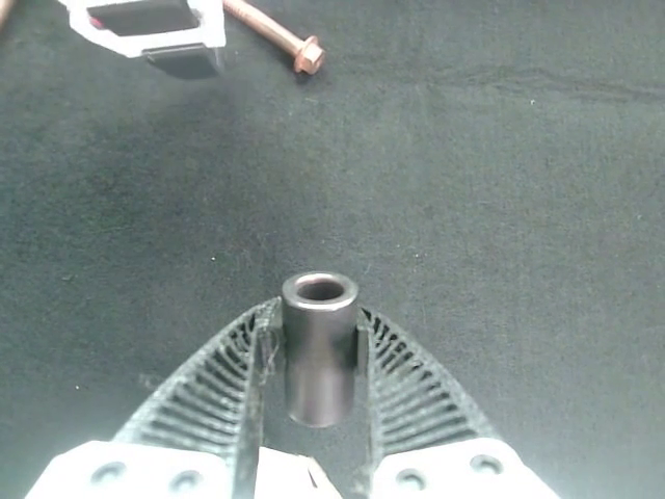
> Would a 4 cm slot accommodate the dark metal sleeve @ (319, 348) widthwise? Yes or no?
Yes
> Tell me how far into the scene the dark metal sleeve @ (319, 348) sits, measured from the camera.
Approx. 0.121 m
